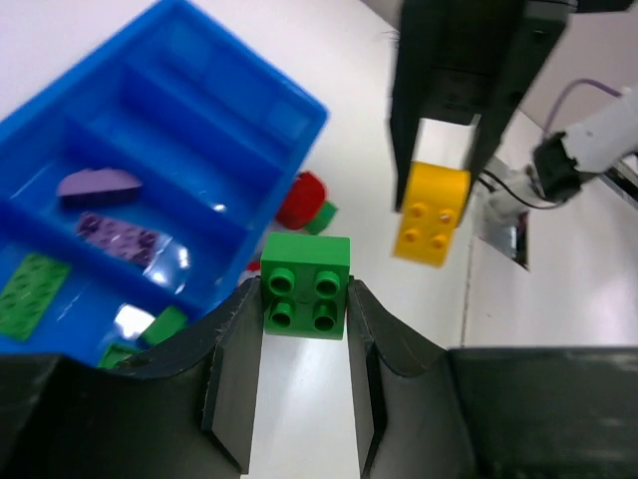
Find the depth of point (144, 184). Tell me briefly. The camera is 35.5 cm from point (144, 184).
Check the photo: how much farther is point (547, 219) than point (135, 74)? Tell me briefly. About 39.1 cm.
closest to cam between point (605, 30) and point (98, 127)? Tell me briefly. The closer one is point (98, 127).
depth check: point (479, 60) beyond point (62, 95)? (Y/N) N
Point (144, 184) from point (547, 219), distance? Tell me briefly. They're about 72.6 cm apart.
